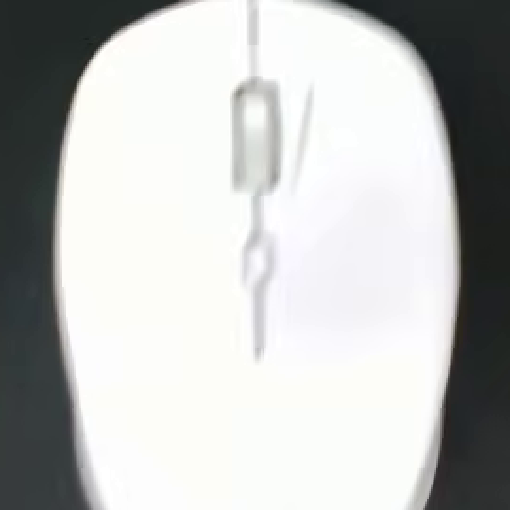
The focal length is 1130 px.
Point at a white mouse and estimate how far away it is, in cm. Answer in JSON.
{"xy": [259, 448], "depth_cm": 20.1}
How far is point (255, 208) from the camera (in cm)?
19.7
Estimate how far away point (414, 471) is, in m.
0.20
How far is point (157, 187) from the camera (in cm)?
19.8
